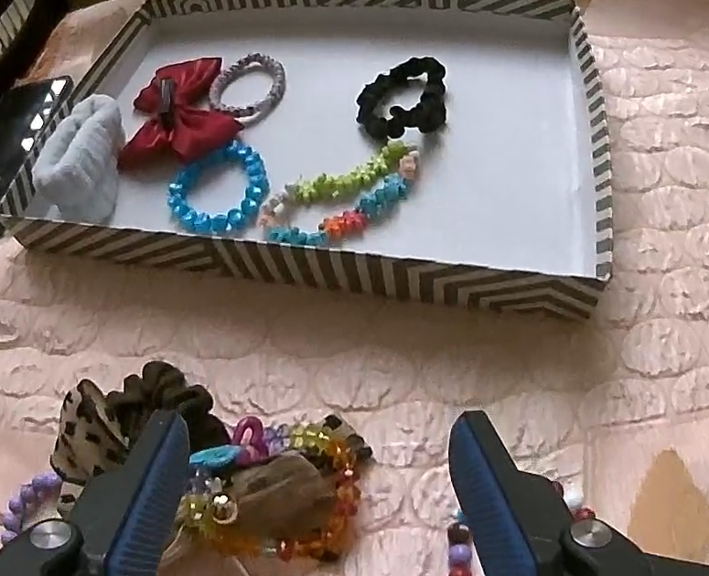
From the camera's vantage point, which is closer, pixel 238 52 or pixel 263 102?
pixel 263 102

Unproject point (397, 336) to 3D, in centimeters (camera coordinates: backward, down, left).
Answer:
(-25.2, 2.2, -1.9)

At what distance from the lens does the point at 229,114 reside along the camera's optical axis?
317 millimetres

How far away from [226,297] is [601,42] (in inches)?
12.31

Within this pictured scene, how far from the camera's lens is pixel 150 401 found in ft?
0.755

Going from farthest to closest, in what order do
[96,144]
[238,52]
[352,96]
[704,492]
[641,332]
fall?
[238,52]
[352,96]
[96,144]
[641,332]
[704,492]

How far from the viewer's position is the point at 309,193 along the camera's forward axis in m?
0.291

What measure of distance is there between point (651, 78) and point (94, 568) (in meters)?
0.396

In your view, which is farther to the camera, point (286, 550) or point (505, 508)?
point (286, 550)

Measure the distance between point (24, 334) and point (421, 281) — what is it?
216 mm

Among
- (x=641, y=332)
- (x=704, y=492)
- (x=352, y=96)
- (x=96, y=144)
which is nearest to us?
(x=704, y=492)

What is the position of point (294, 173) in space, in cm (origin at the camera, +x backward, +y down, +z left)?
(-30.7, -6.3, 3.3)

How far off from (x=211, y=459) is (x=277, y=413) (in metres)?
0.041

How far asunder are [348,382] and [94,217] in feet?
0.571

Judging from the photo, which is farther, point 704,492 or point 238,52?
point 238,52

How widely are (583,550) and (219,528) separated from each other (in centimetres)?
15.3

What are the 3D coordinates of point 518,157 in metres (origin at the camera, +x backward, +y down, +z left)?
(-0.295, -0.071, -0.090)

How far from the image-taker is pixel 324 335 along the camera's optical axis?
256mm

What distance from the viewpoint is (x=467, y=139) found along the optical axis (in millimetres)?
306

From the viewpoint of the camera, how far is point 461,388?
236 mm

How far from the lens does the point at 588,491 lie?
0.676ft

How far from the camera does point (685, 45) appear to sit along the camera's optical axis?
1.127 ft

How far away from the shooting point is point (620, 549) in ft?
0.243
